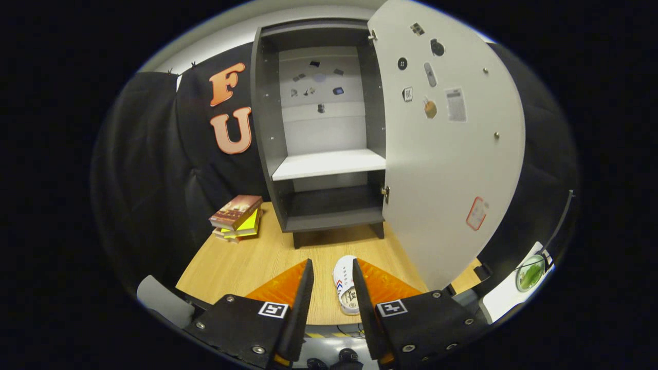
Identify the one closer to the camera: the white shelf located at (329, 163) or the dark grey shoe cabinet located at (318, 133).
the white shelf
How much depth separates the spot at (463, 202) from the bench located at (231, 262) in centimetres?
about 30.3 centimetres
Is the gap between the camera and the spot at (386, 186) smaller than 110 centimetres?
yes
